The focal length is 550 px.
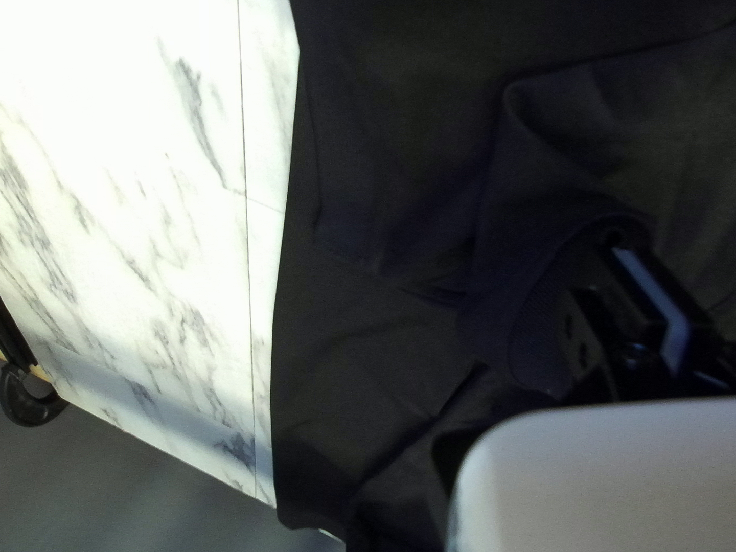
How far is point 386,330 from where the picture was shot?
1.045 ft

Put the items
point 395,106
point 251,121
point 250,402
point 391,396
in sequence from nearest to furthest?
point 395,106
point 251,121
point 391,396
point 250,402

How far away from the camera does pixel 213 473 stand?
643 mm

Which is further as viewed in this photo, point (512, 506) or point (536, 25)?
point (536, 25)

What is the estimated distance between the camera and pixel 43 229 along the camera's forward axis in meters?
0.417

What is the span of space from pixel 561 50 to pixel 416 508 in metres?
0.386

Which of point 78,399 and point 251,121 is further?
point 78,399

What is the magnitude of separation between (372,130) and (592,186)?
0.088m

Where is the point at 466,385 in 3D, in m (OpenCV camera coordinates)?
(0.058, 0.064, 0.321)

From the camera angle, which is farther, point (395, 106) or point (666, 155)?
point (395, 106)

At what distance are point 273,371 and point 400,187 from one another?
0.718ft

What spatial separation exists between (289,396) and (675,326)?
343 mm

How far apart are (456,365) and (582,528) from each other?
0.252 meters

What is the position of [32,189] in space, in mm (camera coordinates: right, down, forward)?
(-229, -59, 387)

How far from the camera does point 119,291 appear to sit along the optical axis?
43.7cm

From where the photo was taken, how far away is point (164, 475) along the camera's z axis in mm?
677

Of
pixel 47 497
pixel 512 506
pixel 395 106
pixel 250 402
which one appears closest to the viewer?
pixel 512 506

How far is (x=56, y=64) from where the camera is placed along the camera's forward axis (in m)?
0.293

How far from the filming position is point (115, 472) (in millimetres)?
678

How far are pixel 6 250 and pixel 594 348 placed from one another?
0.496 metres

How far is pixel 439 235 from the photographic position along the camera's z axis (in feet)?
0.769

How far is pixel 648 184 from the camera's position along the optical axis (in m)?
0.189

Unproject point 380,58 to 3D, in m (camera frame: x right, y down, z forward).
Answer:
(0.004, -0.072, 0.186)
